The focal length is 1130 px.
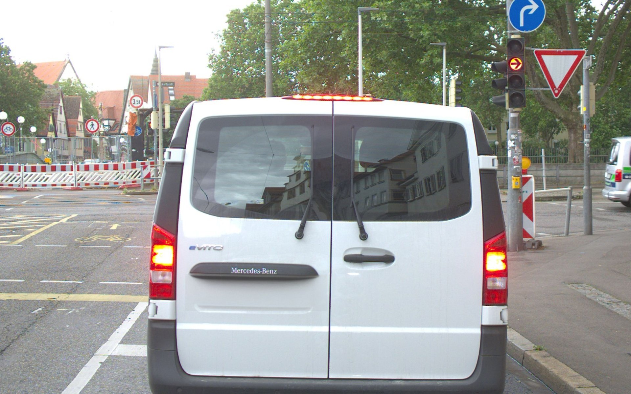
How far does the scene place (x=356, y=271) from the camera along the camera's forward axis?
536 cm

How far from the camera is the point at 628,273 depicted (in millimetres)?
14523

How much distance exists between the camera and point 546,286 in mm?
13303

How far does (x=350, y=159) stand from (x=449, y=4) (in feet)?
136

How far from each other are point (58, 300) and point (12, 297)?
58cm

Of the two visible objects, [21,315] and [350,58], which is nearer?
[21,315]

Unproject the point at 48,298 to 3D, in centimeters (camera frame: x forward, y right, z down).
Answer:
(1193, -281, 112)

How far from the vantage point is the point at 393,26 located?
43.8 m

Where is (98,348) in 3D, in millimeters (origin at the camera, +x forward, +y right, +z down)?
(9143, -1746, 1255)

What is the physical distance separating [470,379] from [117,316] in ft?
19.9

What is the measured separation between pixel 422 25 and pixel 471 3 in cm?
270

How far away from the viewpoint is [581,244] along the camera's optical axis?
752 inches

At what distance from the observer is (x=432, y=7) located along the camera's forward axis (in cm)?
4135

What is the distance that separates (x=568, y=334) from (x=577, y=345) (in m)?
0.54

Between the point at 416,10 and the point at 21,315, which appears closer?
the point at 21,315

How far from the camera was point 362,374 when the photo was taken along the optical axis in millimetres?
5489

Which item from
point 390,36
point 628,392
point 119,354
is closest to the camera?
point 628,392

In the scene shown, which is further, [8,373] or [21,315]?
[21,315]

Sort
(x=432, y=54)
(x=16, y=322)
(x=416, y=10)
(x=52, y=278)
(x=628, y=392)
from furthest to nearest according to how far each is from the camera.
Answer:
(x=432, y=54) > (x=416, y=10) > (x=52, y=278) > (x=16, y=322) > (x=628, y=392)

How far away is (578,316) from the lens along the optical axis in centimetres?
1071

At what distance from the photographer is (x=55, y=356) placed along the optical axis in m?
8.70

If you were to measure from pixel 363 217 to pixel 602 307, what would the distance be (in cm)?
671

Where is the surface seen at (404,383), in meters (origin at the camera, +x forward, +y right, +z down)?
(5.49, 0.44, 0.92)
